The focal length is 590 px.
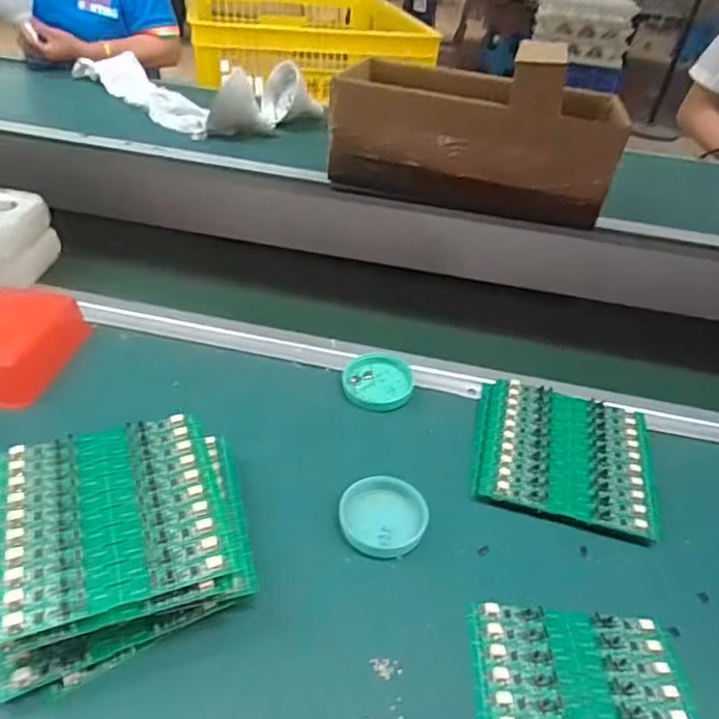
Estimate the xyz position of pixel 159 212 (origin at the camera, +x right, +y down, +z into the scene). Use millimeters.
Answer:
(-290, -212, 847)

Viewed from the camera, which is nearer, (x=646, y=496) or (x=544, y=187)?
(x=646, y=496)

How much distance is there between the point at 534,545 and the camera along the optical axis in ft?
1.423

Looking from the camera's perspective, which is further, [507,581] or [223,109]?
[223,109]

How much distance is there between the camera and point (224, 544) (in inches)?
13.94

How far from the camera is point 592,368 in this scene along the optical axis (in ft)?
2.081

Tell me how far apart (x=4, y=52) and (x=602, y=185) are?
127.4cm

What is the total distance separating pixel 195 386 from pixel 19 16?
1179 mm

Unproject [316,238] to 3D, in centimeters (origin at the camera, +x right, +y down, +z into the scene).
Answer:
(-6.4, -17.9, 86.9)

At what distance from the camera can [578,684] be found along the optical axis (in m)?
0.359

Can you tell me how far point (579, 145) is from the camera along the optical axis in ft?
2.522

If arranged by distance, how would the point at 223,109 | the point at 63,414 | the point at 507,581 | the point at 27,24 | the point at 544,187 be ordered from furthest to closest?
the point at 27,24, the point at 223,109, the point at 544,187, the point at 63,414, the point at 507,581

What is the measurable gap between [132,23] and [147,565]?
1.415m

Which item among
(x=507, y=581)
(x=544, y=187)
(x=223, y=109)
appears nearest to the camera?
(x=507, y=581)

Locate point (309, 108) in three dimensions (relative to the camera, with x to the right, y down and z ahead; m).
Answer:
(-0.093, -0.464, 1.081)

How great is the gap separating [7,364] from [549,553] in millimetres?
456

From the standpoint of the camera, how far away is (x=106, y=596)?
325 millimetres

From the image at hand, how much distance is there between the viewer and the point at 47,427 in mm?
486

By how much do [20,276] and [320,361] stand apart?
331 mm

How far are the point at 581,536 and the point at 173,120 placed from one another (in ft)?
3.248

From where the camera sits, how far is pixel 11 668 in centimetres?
32.5

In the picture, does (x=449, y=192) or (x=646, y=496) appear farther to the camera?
(x=449, y=192)

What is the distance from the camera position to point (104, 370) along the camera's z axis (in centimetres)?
54.5
